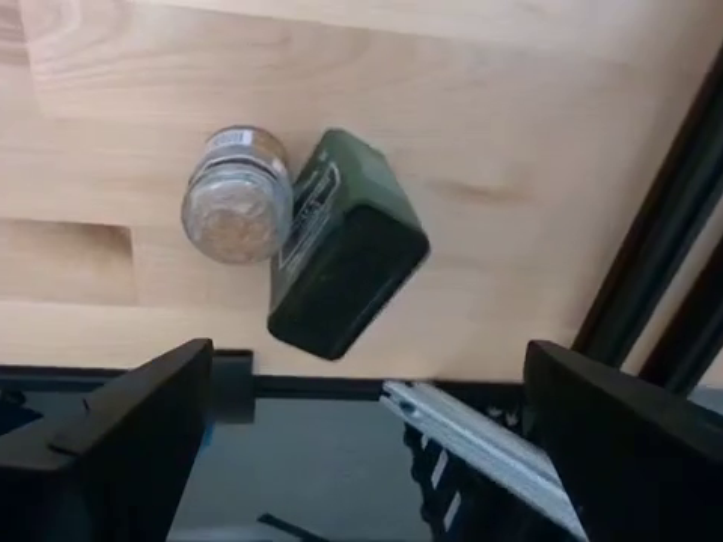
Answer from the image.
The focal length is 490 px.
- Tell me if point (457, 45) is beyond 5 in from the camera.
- yep
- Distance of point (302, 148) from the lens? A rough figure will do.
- approx. 0.21 m
